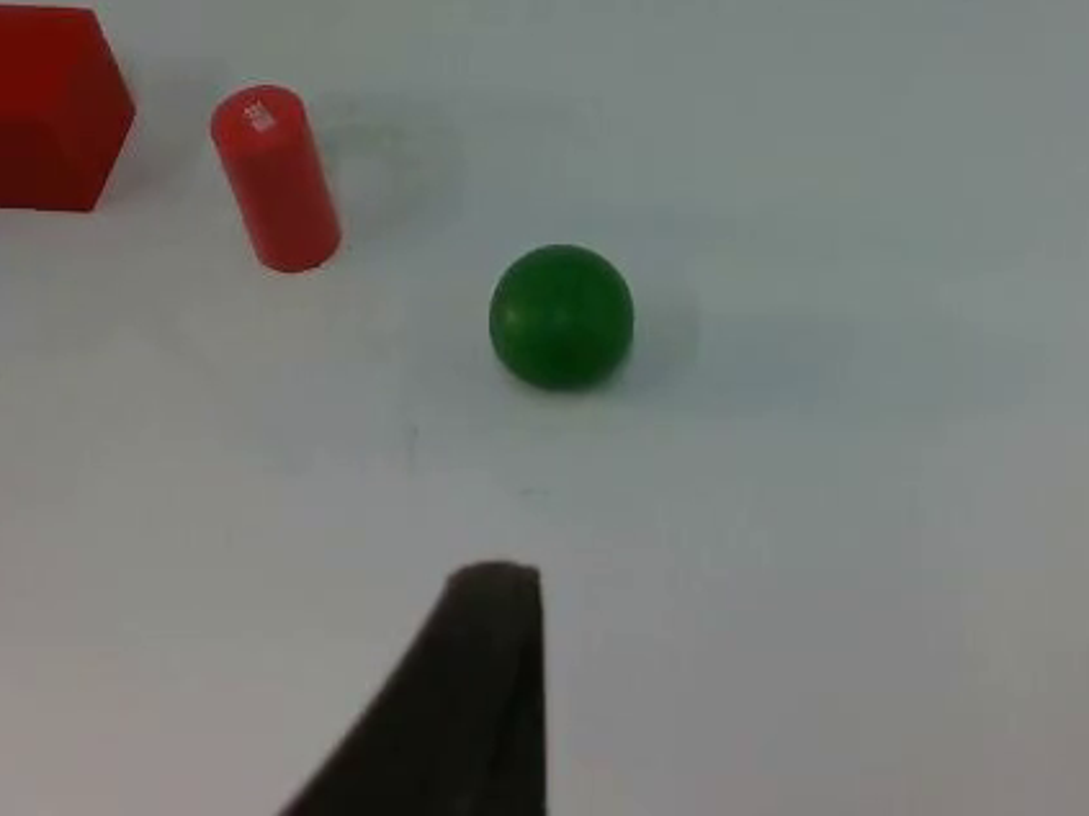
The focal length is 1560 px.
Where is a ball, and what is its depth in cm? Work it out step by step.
Location: (565, 315)
Opposite edges: (490, 319), (634, 319)
Size in the image = 634 - 490 = 144 px
Actual size ≈ 4.3 cm
Depth = focal length * actual size / size in the image = 1560 * 4.3 / 144 = 46.6 cm
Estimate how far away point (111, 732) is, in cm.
41.4
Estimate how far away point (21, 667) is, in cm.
42.8
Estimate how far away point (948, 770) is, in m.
0.396
